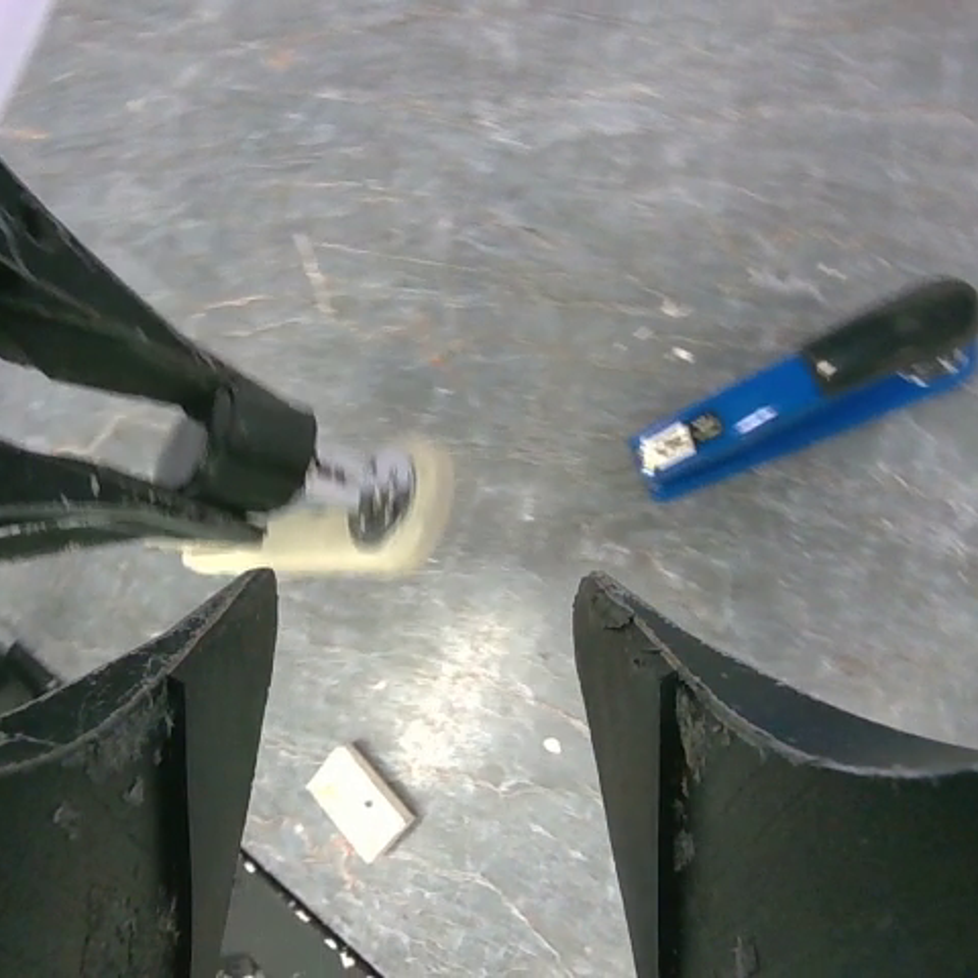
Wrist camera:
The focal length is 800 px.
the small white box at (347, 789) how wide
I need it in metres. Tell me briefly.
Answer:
I'd estimate 0.035 m.
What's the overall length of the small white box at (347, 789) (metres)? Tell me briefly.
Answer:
Approximately 0.054 m.
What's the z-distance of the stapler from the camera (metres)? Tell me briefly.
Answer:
0.303 m or so.
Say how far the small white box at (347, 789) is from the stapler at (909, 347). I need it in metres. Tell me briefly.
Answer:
Best guess: 0.335 m.
